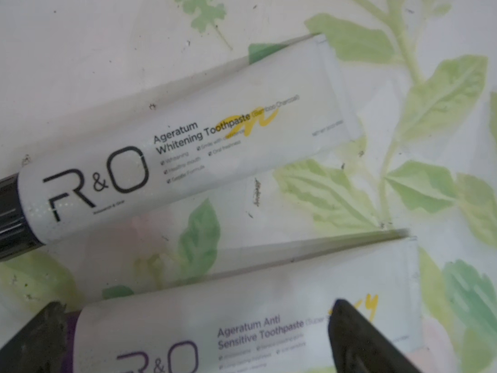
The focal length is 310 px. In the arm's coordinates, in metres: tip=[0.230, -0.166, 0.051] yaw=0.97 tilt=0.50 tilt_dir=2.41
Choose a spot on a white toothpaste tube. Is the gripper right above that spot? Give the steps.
White toothpaste tube: pixel (275, 112)
Going straight down, the gripper lands at: (199, 278)
Gap right in the image ≈ 0.031 m
Gap up in the image ≈ 0.065 m
Image right, in the arm's axes = (cos(yaw), sin(yaw)) = (cos(0.97), sin(0.97)) = (0.565, 0.825)
Image up, in the arm's axes = (-sin(yaw), cos(yaw)) = (-0.825, 0.565)
Move = gap right · image right + gap up · image up = 0.031 · (0.565, 0.825) + 0.065 · (-0.825, 0.565) = (-0.036, 0.062) m
Target = tip + move = (0.230, -0.166) + (-0.036, 0.062) = (0.194, -0.104) m
Length of the move = √((-0.036)² + 0.062²) = 0.072 m
Lined up (within 0.02 m)? 0.072 ≥ 0.02, so no
